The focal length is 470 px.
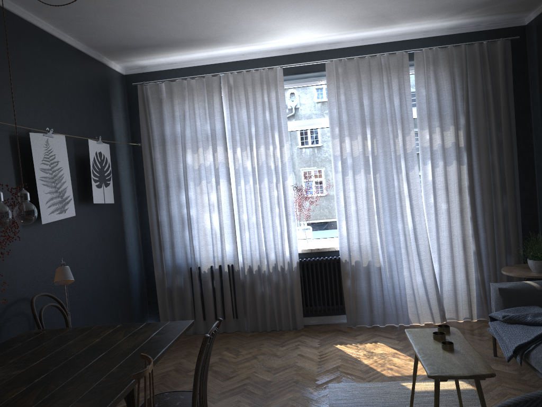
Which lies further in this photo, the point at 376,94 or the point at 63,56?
the point at 376,94

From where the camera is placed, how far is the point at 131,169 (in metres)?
5.28

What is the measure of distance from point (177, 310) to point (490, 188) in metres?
3.52

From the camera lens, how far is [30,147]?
11.4ft

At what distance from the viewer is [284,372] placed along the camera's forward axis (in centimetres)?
386

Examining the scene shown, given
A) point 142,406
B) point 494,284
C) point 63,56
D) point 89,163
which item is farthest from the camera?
point 89,163

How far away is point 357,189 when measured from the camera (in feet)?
15.9

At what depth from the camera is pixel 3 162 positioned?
318 centimetres

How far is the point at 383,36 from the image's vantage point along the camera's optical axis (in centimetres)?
490

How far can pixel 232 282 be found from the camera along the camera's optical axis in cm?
511

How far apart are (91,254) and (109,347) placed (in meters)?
1.89

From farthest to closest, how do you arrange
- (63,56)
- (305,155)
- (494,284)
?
(305,155)
(63,56)
(494,284)

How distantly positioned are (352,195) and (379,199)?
0.28 meters

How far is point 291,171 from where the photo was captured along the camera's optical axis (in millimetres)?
5335

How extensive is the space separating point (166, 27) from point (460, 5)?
262 cm

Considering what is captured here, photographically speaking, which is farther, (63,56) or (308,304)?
(308,304)

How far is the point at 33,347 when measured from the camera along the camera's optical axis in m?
2.66

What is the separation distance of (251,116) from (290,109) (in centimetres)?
56

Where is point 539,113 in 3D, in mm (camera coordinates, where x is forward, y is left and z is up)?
(4647, -2660, 968)

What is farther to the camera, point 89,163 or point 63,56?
point 89,163

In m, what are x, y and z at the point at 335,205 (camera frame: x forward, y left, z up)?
(5.30, -0.73, 0.06)

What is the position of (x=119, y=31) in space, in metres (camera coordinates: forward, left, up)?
(4.09, 1.32, 1.57)

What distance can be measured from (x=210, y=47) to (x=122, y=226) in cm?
206
